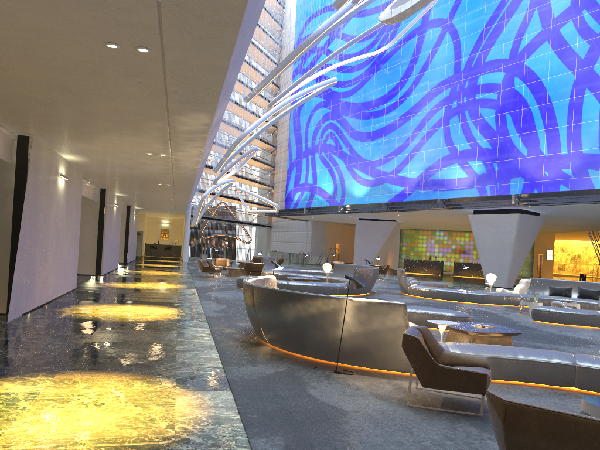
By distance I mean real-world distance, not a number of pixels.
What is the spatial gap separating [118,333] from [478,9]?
29.0 metres

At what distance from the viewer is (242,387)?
586 centimetres

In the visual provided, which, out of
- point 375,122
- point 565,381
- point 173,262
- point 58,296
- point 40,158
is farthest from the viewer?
point 375,122

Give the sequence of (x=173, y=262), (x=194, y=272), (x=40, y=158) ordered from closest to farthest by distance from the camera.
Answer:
(x=40, y=158) → (x=194, y=272) → (x=173, y=262)

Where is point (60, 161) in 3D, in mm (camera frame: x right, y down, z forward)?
(-5661, -1919, 12253)

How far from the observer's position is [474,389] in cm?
535

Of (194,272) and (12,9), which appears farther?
(194,272)

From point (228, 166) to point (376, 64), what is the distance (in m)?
13.1

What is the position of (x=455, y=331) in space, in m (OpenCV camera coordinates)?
(2.74, 1.57, 9.16)

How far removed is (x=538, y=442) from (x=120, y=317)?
8.80 meters

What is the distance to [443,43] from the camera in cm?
3192

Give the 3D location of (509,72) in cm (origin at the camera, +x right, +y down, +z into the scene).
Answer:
(1115, -904, 2764)

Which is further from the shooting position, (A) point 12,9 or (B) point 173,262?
(B) point 173,262

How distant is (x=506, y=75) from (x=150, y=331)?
25.4 m

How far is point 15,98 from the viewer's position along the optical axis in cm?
719

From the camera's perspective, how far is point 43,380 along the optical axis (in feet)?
18.7

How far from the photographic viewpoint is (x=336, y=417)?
5.02m

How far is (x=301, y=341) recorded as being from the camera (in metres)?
7.41

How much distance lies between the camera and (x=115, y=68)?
5.68 meters

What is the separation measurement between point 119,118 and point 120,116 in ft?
0.45

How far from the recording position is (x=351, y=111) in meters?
40.0

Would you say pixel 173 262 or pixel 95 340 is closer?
pixel 95 340

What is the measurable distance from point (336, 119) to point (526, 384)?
3693 cm
